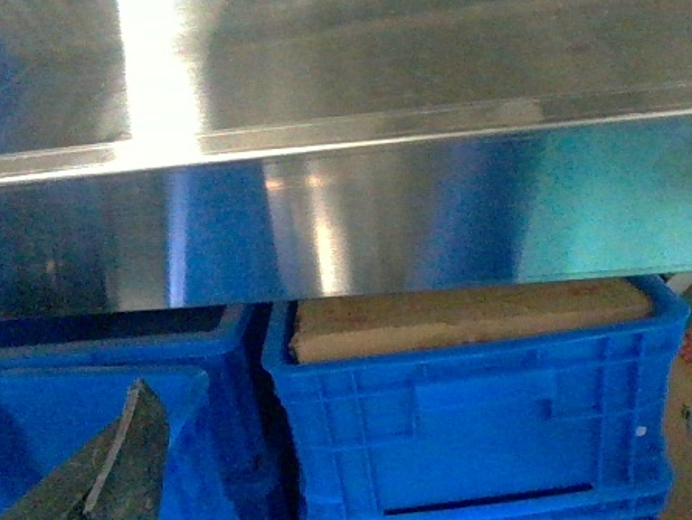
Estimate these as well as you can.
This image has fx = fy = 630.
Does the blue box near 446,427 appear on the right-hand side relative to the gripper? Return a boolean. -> True
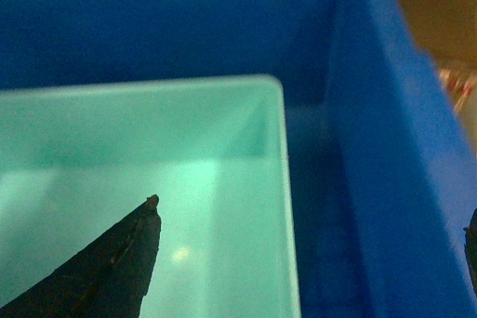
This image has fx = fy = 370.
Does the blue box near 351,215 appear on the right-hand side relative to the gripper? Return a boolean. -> True
